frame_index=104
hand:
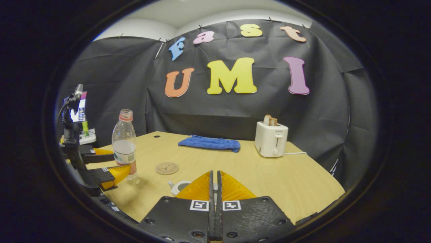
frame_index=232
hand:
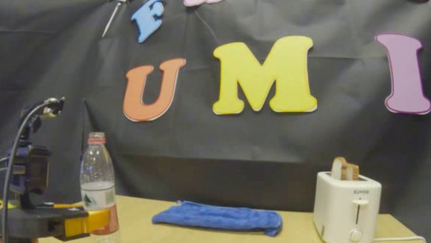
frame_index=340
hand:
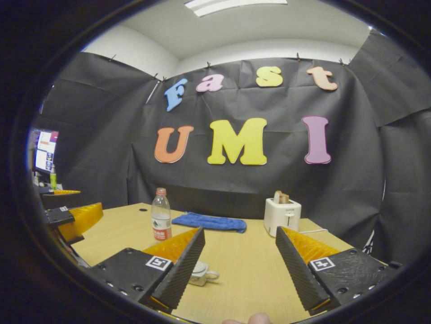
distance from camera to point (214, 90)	101.7 cm
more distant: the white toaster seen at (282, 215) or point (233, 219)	point (233, 219)
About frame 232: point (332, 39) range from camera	70.1 cm
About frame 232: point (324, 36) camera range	71.7 cm
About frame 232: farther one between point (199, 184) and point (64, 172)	point (64, 172)
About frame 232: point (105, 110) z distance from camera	110.0 cm
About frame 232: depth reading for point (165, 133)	93.1 cm
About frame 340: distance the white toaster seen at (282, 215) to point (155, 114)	132.8 cm
